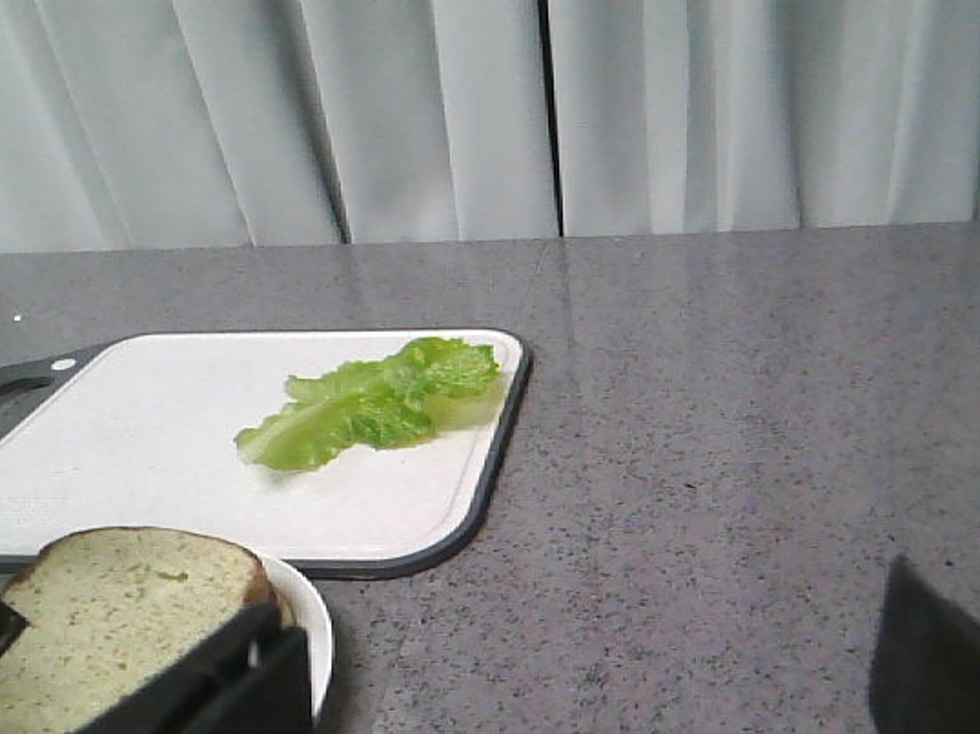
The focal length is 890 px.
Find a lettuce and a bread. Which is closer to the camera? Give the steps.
Lettuce: pixel (368, 401), depth ≈ 52.2 cm
Bread: pixel (119, 601), depth ≈ 36.5 cm
Comparison: 36.5 < 52.2
Answer: bread
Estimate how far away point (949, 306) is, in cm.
61.1
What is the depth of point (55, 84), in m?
0.750
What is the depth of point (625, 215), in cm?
76.9
